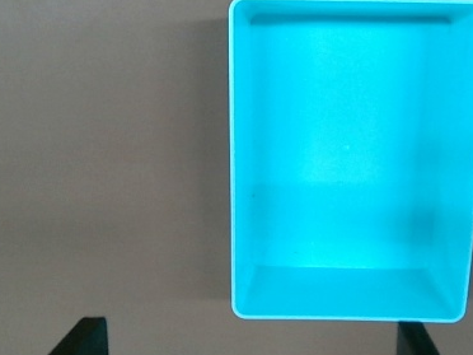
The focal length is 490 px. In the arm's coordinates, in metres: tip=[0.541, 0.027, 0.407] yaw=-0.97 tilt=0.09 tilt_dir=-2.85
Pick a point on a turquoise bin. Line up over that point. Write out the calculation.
Turquoise bin: at (360, 93)
Where the gripper would land: (285, 136)
Gap right in the picture ≈ 0.082 m
Gap up in the picture ≈ 0.047 m
Picture right, in the arm's axes = (cos(yaw), sin(yaw)) = (cos(-0.97), sin(-0.97)) = (0.565, -0.825)
Picture up, in the arm's axes = (-sin(yaw), cos(yaw)) = (0.825, 0.565)
Move = gap right × picture right + gap up × picture up = 0.082 × (0.565, -0.825) + 0.047 × (0.825, 0.565) = (0.085, -0.041) m
Goal = tip + move = (0.541, 0.027) + (0.085, -0.041) = (0.626, -0.014) m
Length of the move = √(0.085² + (-0.041)²) = 0.094 m
Lined up already (within 0.02 m)? 0.094 ≥ 0.02, so no
